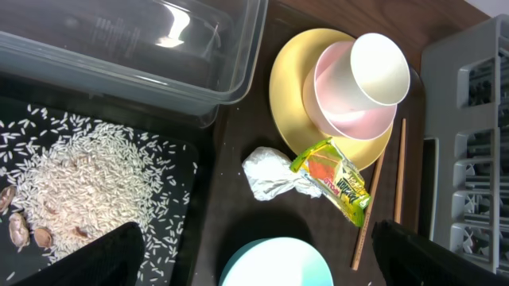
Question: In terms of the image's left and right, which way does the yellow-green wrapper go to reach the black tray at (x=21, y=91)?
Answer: left

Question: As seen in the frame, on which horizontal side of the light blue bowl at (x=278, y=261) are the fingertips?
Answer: left

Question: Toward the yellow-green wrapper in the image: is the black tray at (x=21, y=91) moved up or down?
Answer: down

